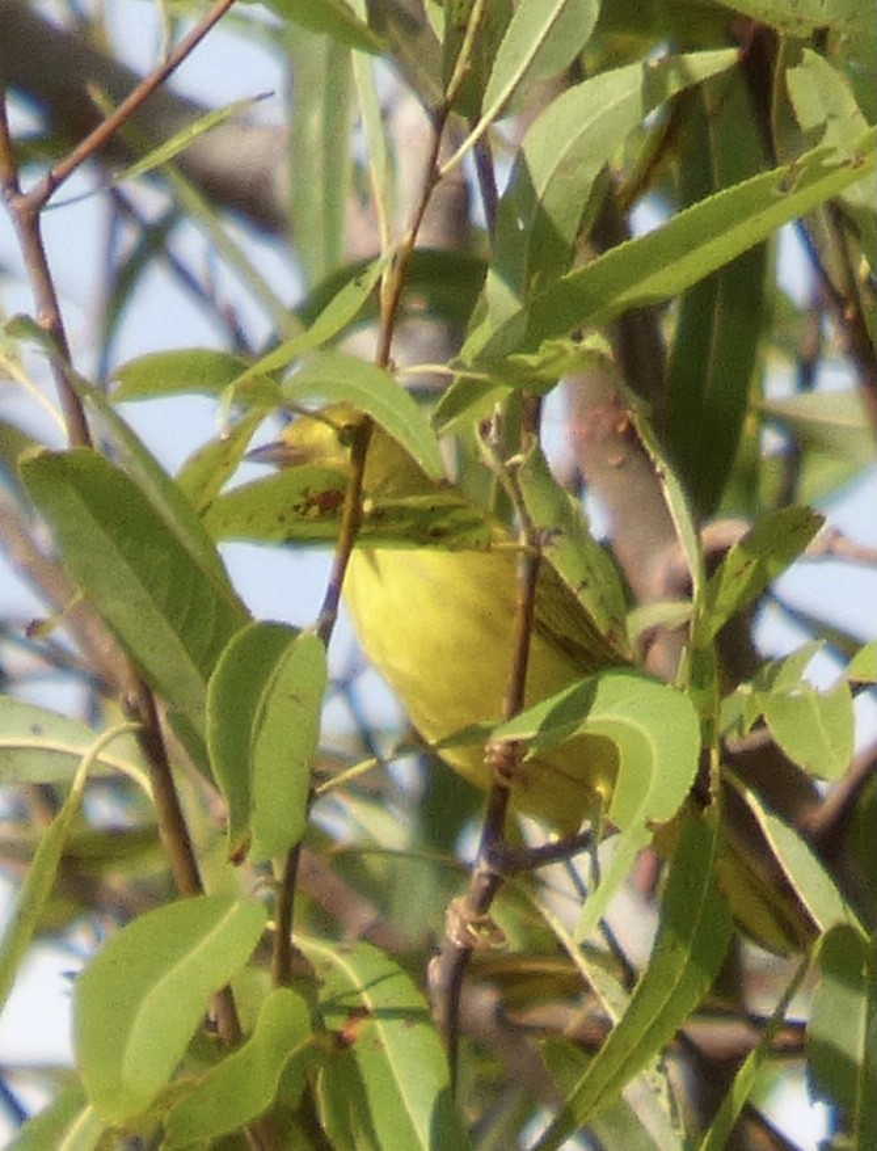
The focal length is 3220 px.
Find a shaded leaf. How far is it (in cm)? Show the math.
Pixel: (136, 572)
Edge pixels: (53, 454), (202, 721)
Size in the image = sqrt((202 - 53)^2 + (721 - 454)^2) = 306 px
Real size ≈ 4.6 cm
Depth = focal length * real size / size in the image = 3220 * 4.6 / 306 = 48.4 cm
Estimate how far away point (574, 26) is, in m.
0.51
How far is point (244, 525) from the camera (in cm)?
51.9
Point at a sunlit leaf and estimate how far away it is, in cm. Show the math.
Pixel: (640, 750)
Edge pixels: (598, 920), (611, 671)
Size in the image = sqrt((611 - 598)^2 + (920 - 671)^2) = 249 px
Real size ≈ 3.8 cm
Depth = focal length * real size / size in the image = 3220 * 3.8 / 249 = 49.1 cm
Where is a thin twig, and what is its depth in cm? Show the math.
Pixel: (350, 513)
Edge pixels: (278, 985), (442, 113)
Size in the image = sqrt((442 - 278)^2 + (985 - 113)^2) = 887 px
Real size ≈ 13.4 cm
Depth = focal length * real size / size in the image = 3220 * 13.4 / 887 = 48.6 cm
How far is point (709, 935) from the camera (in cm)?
53.7
